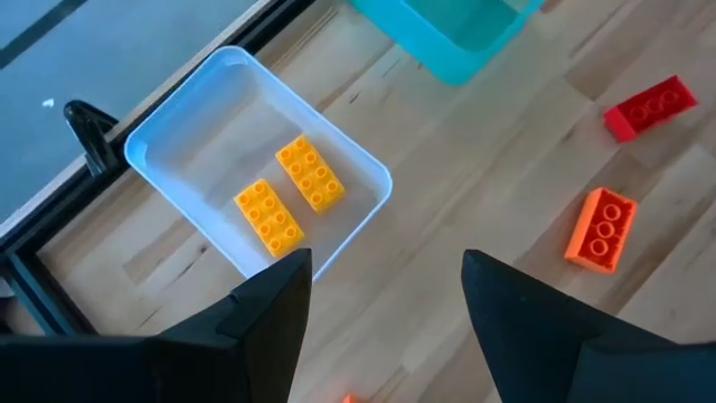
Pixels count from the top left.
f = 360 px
Q: Sweeping across the picture rightward, which of the orange block at 595,247 or the yellow studded block at 266,214 gets touched last?
A: the orange block
Q: Which would a vertical shutter slit moving right-to-left across the frame expose first, the yellow studded block at 266,214 or the orange block at 595,247?
A: the orange block
